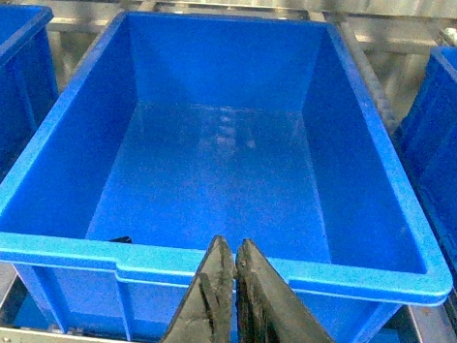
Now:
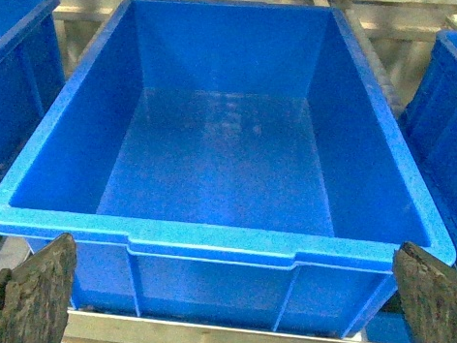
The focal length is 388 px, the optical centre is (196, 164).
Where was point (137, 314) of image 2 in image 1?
[128, 337]
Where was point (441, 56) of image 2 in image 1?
[435, 72]
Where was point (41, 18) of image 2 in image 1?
[34, 33]
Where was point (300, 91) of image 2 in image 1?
[295, 105]
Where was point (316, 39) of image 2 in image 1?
[310, 53]
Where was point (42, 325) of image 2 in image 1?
on the gripper
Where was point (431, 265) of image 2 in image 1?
on the gripper
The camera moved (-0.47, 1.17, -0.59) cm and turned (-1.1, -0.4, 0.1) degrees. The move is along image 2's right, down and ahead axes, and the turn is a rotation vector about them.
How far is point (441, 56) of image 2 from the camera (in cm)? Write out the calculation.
Same point in image 1: (435, 72)
Lens distortion: small
With the camera's turn undone = (435, 72) rotated by (1.1, 0.4, -0.1) degrees = (440, 63)
Disparity in y = 63 - 56 = 7 px, too small to triangulate
Depth ~ 54.1 cm
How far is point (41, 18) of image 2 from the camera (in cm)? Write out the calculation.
Same point in image 1: (34, 33)
Lens distortion: small
With the camera's turn undone = (34, 33) rotated by (1.1, 0.4, -0.1) degrees = (36, 25)
Disparity in y = 25 - 18 = 7 px, too small to triangulate
Depth ~ 57.8 cm
